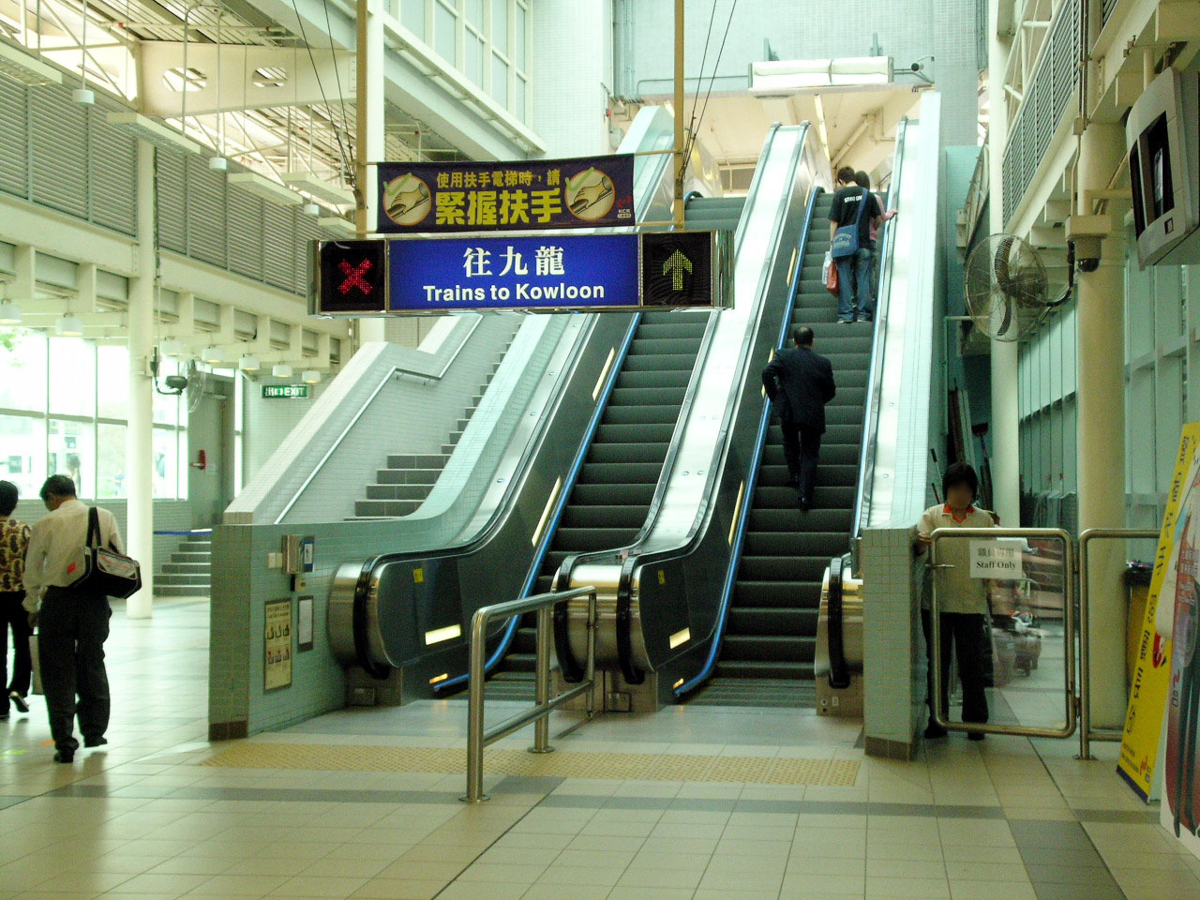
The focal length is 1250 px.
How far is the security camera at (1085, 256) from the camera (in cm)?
676.6
